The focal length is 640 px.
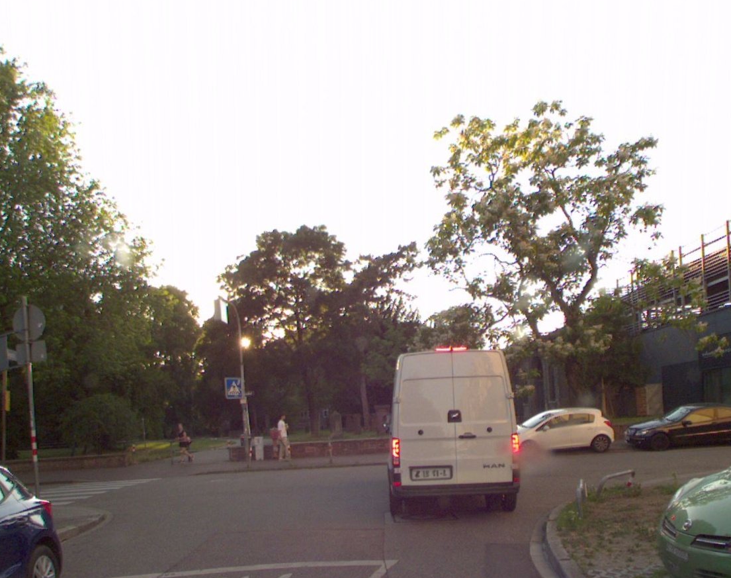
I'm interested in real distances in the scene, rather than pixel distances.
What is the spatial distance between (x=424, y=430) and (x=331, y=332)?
110ft

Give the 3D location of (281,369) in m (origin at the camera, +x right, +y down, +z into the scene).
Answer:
(-5.60, 5.24, 42.11)

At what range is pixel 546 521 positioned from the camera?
8.35 meters

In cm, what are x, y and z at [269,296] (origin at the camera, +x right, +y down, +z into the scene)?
(-633, 65, 4281)

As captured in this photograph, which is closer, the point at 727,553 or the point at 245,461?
the point at 727,553

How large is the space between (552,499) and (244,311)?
3261 centimetres

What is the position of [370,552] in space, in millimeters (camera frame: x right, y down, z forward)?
(54, 3020, 7093)

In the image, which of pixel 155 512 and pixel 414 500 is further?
pixel 155 512

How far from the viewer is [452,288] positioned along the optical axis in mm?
25468

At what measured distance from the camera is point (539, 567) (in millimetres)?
6287

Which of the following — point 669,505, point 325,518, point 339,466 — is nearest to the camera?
point 669,505

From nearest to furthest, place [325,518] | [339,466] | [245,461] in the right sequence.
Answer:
[325,518] < [339,466] < [245,461]

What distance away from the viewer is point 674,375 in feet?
119

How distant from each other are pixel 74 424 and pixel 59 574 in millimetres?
24208

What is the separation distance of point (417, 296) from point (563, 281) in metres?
38.4

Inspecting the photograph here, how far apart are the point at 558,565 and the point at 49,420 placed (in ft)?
92.7

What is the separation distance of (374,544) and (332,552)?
2.12ft

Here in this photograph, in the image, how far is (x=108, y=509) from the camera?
13344mm

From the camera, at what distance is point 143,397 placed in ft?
121

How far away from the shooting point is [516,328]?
23949 millimetres

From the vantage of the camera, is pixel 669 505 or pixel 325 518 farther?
pixel 325 518

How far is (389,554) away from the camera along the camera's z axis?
7100mm

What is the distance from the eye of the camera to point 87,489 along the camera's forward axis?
1887 centimetres
